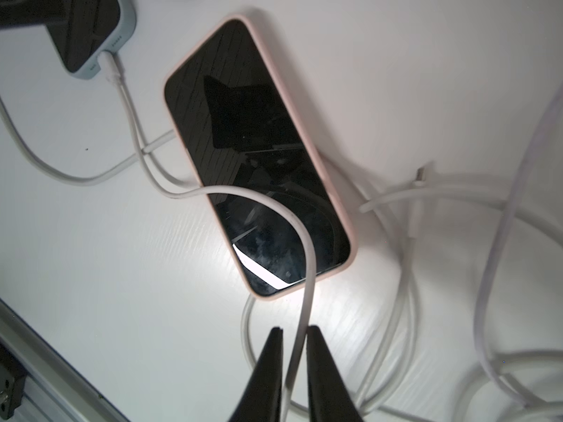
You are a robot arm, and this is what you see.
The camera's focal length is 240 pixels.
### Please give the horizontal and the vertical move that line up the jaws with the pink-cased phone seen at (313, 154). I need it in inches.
right 0.3 inches, then up 2.1 inches

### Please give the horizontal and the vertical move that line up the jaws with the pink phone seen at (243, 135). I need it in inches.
left 1.4 inches, then up 2.3 inches

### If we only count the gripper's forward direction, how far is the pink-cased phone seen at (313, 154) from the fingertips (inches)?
2.9 inches

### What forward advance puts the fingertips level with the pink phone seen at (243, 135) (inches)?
3.5 inches

